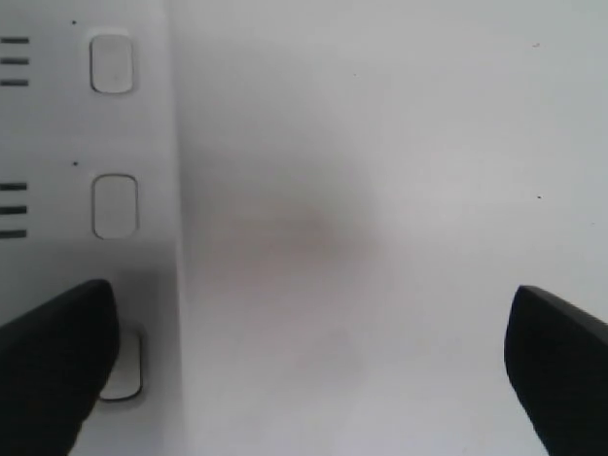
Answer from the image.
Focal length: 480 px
What is the depth value of the point at (599, 338)? (Unit: centimetres)
9 centimeters.
Kindly provide the distance between the point at (435, 280) and the point at (482, 51). (Unit: centimetres)
9 centimeters.
What's the depth of the point at (435, 280) in this frame? (Unit: centimetres)
17 centimeters.
From where this photo was taken, how far away is the point at (509, 89)? (Unit: centimetres)
19 centimeters.
please estimate depth for the point at (283, 18)
(Unit: centimetres)
17 centimeters.
